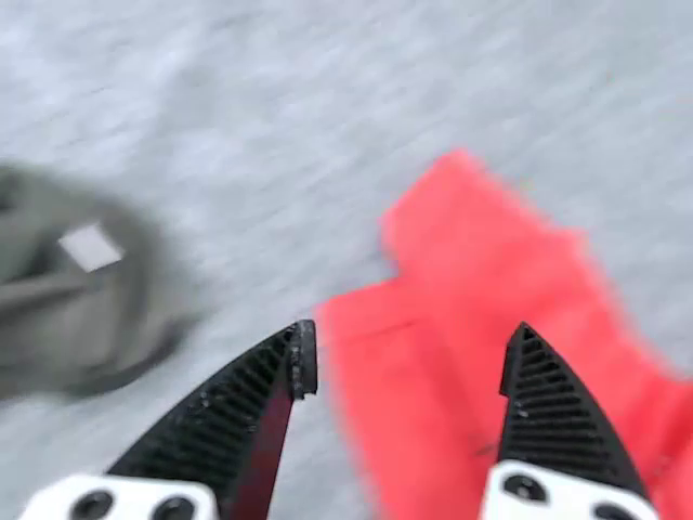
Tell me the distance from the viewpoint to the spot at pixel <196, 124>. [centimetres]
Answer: ~22.1 centimetres
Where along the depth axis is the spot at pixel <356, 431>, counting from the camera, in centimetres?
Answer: ~20.5 centimetres
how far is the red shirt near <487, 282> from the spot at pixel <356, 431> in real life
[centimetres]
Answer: ~9.1 centimetres
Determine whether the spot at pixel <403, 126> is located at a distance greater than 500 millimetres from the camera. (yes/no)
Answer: No
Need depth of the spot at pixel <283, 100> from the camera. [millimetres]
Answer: ~232 millimetres
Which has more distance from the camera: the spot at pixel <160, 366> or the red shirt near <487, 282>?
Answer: The red shirt near <487, 282>
